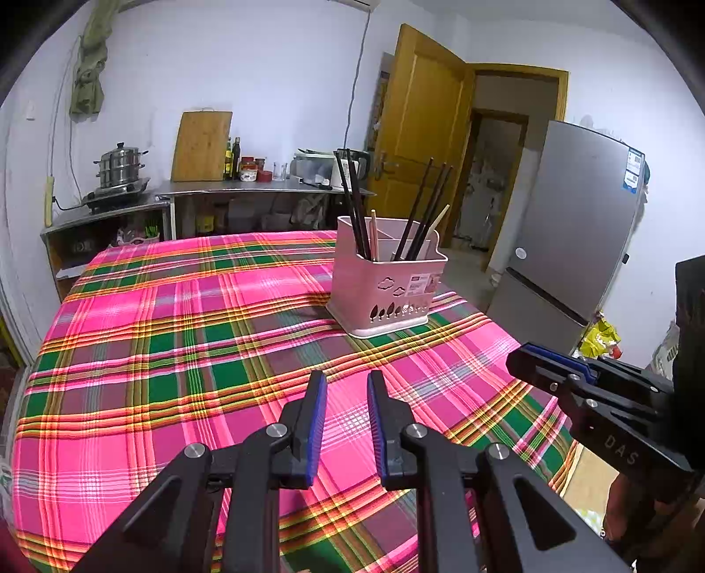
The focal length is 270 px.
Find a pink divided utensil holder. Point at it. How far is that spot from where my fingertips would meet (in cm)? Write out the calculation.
Where the fingertips would meet: pixel (349, 379), depth ≈ 13.1 cm
Pink divided utensil holder: pixel (383, 297), depth ≈ 35.1 cm
Ahead = object depth - fingertip depth = 35.1 - 13.1 = 22.0 cm
Right of the fingertips ≈ 4.4 cm
Down from the fingertips ≈ -4.9 cm
Straight-line distance = √(ahead² + right² + down²) = √(22.0² + 4.4² + (-4.9)²) = 23.0 cm
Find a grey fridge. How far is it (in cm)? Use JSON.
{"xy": [569, 253], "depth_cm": 83.3}
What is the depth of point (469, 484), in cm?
6.0
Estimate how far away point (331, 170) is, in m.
1.484
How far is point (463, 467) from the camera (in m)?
0.061
